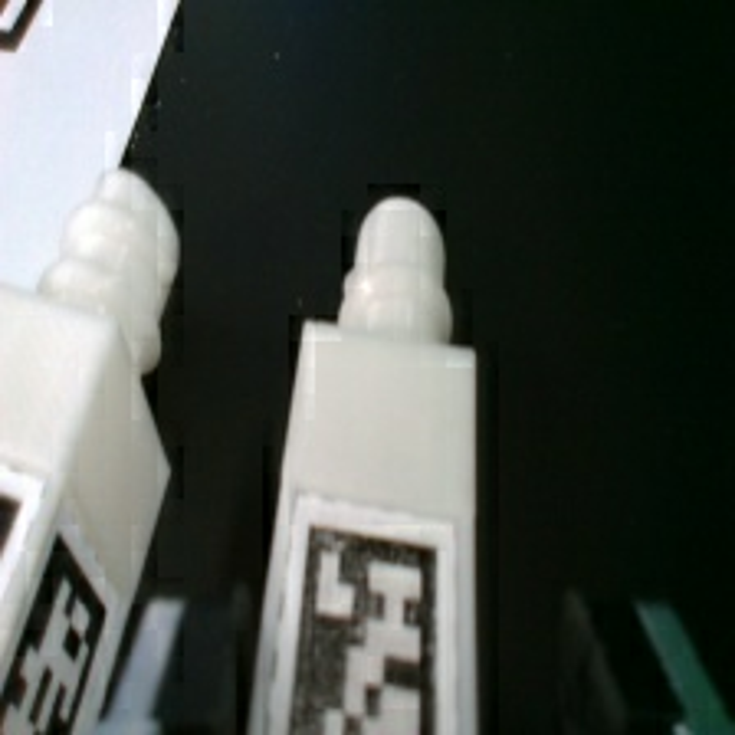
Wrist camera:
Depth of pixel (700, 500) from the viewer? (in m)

About 0.113 meters

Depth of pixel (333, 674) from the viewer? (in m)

About 0.068 meters

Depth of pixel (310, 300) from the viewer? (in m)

About 0.132 meters

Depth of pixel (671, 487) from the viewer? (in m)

About 0.114 meters

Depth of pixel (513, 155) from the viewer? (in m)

About 0.152 meters

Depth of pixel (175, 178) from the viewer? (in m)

About 0.147 meters

